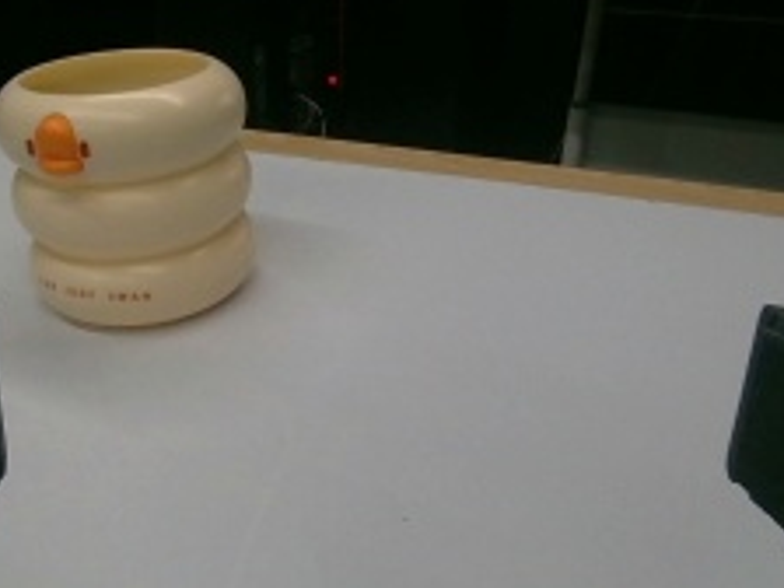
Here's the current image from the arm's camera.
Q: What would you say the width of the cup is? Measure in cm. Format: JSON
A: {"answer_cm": 9.8}
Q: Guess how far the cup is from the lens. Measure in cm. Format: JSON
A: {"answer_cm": 28.9}
